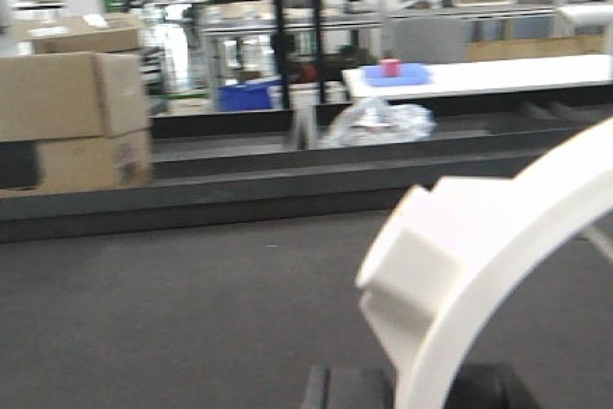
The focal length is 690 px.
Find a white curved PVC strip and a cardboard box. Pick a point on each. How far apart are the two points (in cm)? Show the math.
White curved PVC strip: pixel (456, 244), depth ≈ 10.1 cm
Cardboard box: pixel (55, 123), depth ≈ 110.1 cm
Difference in the image plane ≈ 58.4 cm
Depth difference = 110.1 - 10.1 = 100.0 cm
Distance = √(difference in the image plane² + depth difference²) = √(58.4² + 100.0²) = 115.8 cm
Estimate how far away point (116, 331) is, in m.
0.868
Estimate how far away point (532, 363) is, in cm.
77.0
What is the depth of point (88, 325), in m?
0.885
